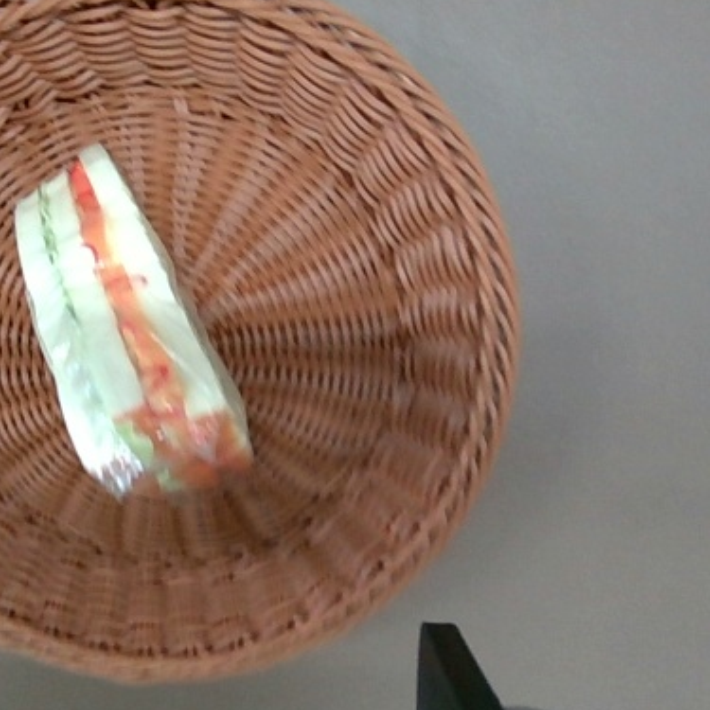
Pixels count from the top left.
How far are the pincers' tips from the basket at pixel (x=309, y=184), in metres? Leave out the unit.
0.214
